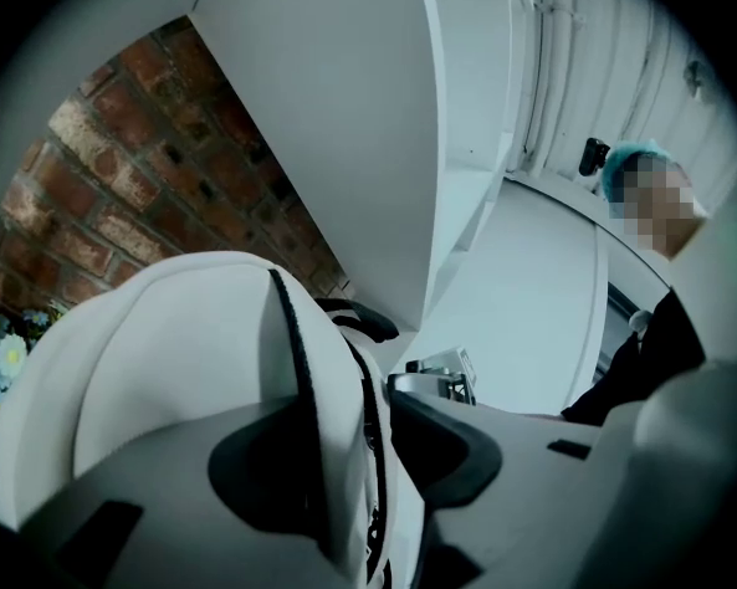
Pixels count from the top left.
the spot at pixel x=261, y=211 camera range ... 305 millimetres
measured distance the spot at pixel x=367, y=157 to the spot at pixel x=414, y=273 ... 173 millimetres
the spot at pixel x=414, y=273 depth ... 278 millimetres
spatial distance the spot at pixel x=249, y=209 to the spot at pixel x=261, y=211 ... 25 millimetres
